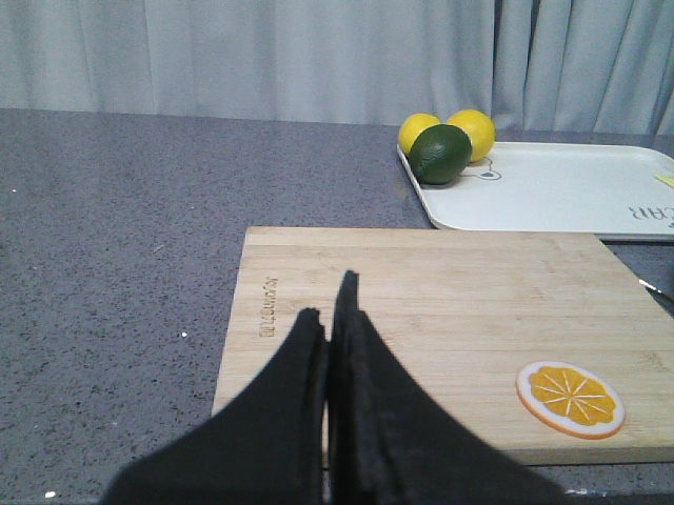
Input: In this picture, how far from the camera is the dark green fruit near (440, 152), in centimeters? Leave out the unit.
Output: 59
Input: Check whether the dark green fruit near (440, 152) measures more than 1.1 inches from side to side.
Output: Yes
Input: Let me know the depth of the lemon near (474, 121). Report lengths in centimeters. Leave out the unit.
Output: 66
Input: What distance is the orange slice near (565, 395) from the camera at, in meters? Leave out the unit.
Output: 0.31
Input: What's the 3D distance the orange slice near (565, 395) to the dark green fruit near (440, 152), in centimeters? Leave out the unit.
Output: 33
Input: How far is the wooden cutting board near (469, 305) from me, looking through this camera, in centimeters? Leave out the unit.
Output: 39
